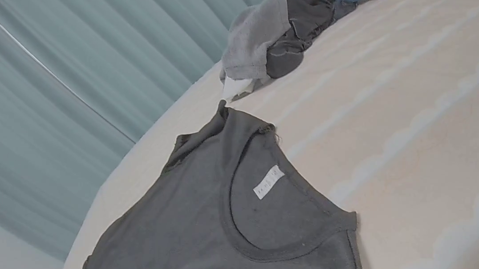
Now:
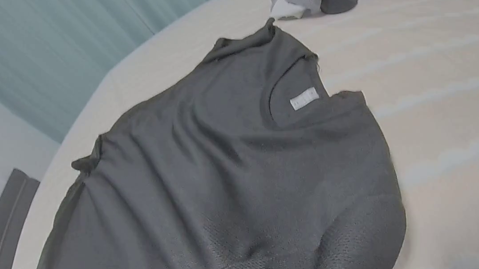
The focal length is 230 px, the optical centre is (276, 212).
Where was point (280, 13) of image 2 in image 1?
[231, 93]
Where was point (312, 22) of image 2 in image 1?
[264, 91]
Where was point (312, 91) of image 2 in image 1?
[276, 169]
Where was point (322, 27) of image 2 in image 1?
[274, 93]
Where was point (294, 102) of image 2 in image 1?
[258, 190]
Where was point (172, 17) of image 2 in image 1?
[148, 124]
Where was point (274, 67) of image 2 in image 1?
[231, 153]
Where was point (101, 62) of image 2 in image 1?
[93, 178]
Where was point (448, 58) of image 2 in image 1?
[421, 70]
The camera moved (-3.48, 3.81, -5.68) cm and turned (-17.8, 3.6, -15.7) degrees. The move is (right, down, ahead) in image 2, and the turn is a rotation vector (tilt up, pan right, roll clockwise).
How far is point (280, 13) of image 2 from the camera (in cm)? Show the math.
Match in image 1: (231, 93)
Lens distortion: too large to triangulate
Depth: about 35.3 cm
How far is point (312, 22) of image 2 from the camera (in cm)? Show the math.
Match in image 1: (264, 91)
Lens distortion: too large to triangulate
Depth: about 32.7 cm
